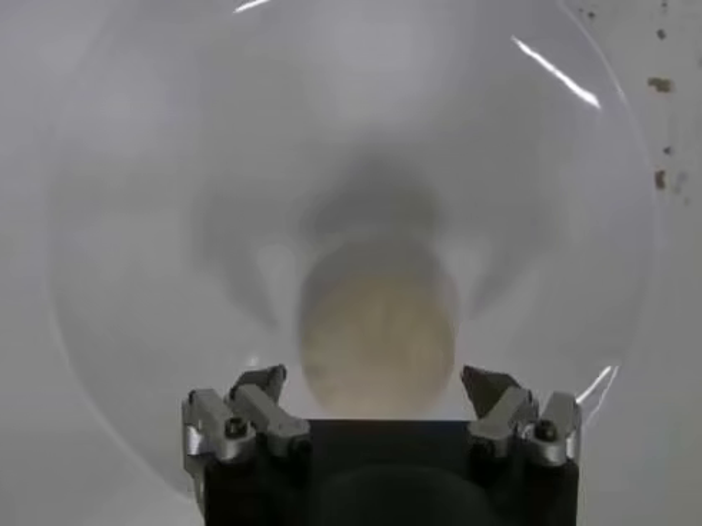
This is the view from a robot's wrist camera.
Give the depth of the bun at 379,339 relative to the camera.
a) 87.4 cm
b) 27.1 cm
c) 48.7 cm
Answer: b
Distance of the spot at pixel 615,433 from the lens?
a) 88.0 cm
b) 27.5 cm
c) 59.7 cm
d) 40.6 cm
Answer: b
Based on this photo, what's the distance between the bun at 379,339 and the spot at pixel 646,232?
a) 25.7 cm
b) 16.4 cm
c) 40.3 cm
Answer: b
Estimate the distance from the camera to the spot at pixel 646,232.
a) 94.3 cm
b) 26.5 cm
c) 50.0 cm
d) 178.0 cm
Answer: b
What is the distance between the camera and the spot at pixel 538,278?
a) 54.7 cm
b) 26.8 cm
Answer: b
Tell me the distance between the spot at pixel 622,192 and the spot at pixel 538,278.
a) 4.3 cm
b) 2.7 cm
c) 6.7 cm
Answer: c
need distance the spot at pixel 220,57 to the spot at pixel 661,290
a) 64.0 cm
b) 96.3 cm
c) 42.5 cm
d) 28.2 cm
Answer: d
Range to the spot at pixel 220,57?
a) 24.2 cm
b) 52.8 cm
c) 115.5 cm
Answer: a
